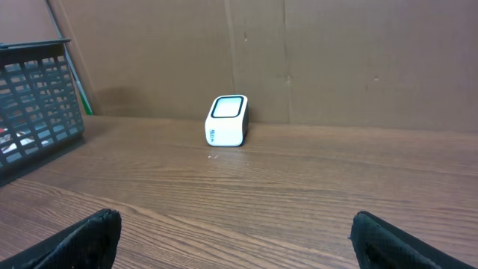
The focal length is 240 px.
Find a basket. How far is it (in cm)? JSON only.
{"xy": [40, 114], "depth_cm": 57.0}
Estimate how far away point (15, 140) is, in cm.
53.1
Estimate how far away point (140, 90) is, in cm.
83.1
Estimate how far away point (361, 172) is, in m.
0.418
